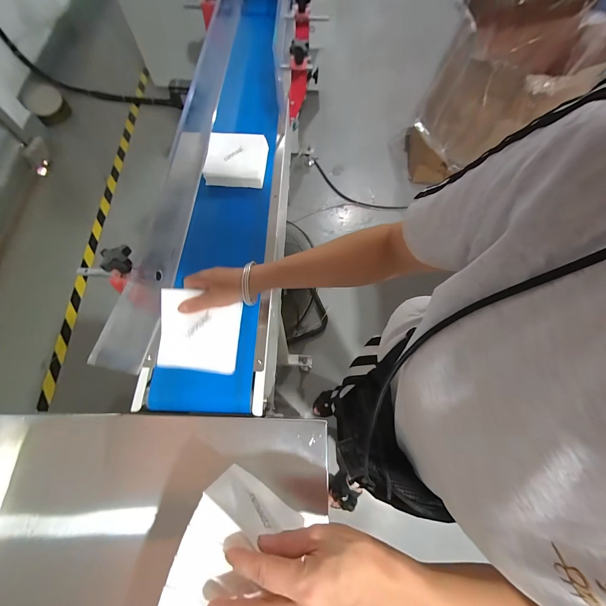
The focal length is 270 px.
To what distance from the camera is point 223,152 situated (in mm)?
567

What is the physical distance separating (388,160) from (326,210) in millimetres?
688

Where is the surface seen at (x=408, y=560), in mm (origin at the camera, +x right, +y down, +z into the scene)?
(95, 231, 246)

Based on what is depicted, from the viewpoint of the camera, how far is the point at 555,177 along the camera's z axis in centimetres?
14.9

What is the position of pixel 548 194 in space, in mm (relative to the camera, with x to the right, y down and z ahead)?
(136, -60, 151)

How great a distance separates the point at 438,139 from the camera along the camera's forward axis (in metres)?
1.30

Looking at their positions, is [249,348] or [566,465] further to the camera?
[249,348]

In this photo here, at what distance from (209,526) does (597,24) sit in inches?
84.97

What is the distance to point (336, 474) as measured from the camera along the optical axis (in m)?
1.16

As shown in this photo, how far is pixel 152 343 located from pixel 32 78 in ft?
7.67

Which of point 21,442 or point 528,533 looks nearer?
point 528,533

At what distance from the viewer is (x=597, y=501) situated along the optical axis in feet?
0.47

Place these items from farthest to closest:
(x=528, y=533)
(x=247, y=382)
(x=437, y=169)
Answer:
(x=437, y=169) → (x=247, y=382) → (x=528, y=533)

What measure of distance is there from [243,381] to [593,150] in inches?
16.71

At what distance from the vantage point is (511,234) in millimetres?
167

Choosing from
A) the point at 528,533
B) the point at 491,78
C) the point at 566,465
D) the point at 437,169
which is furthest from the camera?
the point at 437,169

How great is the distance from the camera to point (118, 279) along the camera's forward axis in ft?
1.40

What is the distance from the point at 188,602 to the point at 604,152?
0.44 meters

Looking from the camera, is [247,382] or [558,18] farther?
[558,18]

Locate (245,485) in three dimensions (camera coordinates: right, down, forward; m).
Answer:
(-0.071, 0.227, 0.339)

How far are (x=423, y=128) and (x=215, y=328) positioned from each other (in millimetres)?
1575

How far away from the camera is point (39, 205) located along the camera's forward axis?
5.226 feet

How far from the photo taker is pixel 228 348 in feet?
1.39
